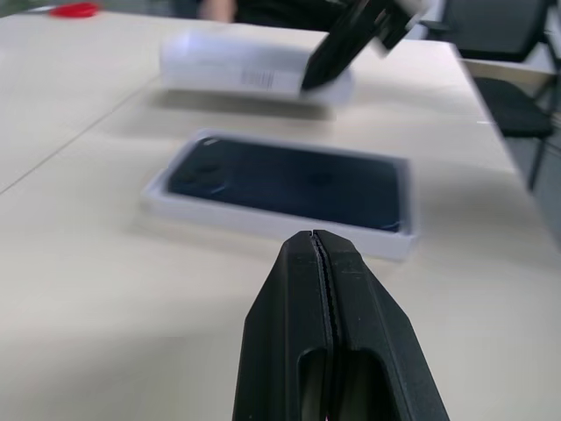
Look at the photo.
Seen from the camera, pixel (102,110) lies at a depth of 32.7 cm.
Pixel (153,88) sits 36.5 cm from the camera.
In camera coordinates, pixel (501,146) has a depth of 30.9 cm.
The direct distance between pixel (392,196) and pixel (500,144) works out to 16.3 cm.
